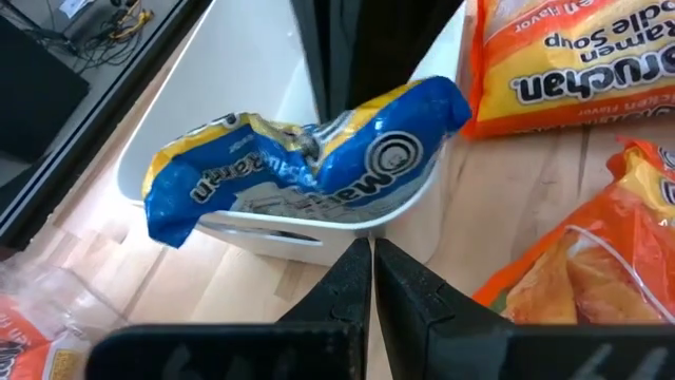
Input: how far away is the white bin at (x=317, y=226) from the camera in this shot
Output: 102mm
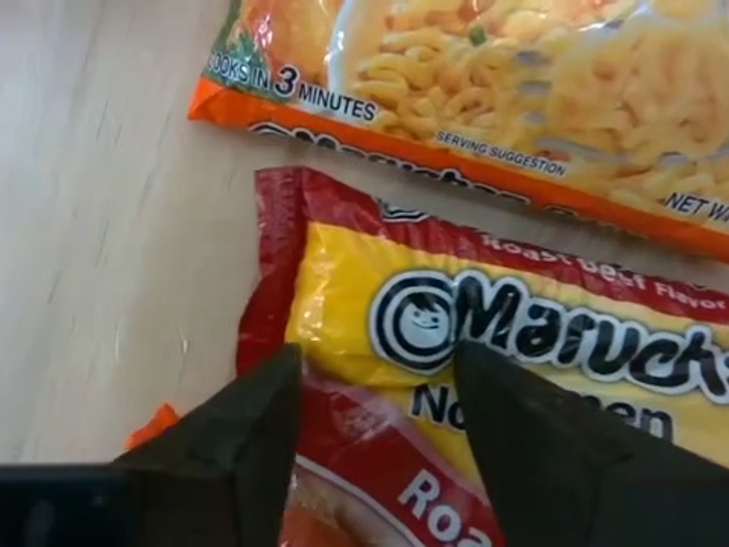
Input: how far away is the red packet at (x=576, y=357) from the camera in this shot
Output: 98mm
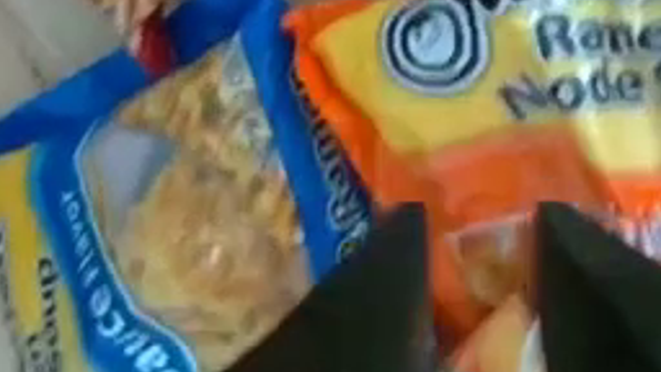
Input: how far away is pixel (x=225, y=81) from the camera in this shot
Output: 180mm
